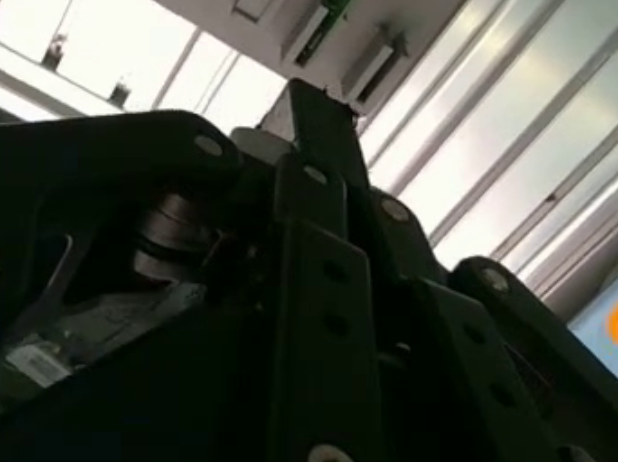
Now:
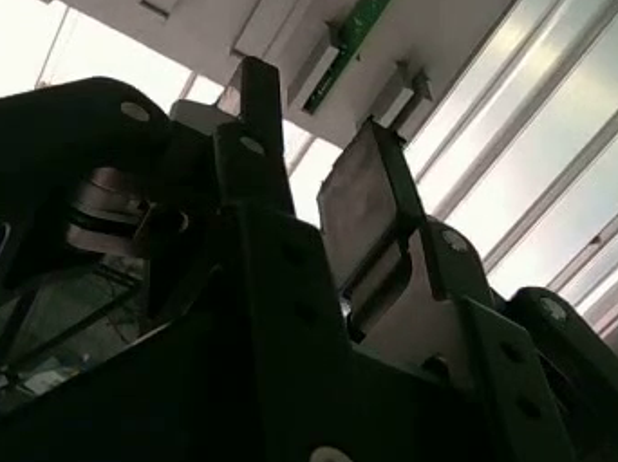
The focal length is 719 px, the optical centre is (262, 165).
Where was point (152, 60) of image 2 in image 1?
[163, 16]
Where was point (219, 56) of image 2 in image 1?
[222, 14]
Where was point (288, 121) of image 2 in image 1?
[280, 77]
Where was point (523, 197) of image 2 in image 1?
[487, 154]
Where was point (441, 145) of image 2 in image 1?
[416, 104]
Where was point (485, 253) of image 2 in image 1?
[452, 206]
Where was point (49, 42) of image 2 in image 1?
out of view
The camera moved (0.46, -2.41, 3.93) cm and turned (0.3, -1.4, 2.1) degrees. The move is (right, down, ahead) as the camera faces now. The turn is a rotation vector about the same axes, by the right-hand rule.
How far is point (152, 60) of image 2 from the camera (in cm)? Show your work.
Same point in image 1: (163, 16)
Lens distortion: small
With the camera's turn undone = (163, 16) rotated by (-0.3, 1.4, -2.1) degrees = (176, 24)
Disparity in y = 24 - 60 = -36 px
Pixels from centre = 24 - 165 = -141 px
Depth = (focal length · move down - pixels from centre · move ahead) / disparity = (719 · (-2.41) - (-141) · 3.93) / (-36) = (-1732.79 - (-554.13)) / (-36) = -1178.66 / (-36) = 32.7 cm
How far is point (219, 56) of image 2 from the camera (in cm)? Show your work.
Same point in image 1: (222, 14)
Lens distortion: small
With the camera's turn undone = (222, 14) rotated by (-0.3, 1.4, -2.1) degrees = (234, 19)
Disparity in y = 19 - 56 = -37 px
Pixels from centre = 19 - 165 = -146 px
Depth = (focal length · move down - pixels from centre · move ahead) / disparity = (719 · (-2.41) - (-146) · 3.93) / (-37) = (-1732.79 - (-573.78)) / (-37) = -1159.01 / (-37) = 31.3 cm
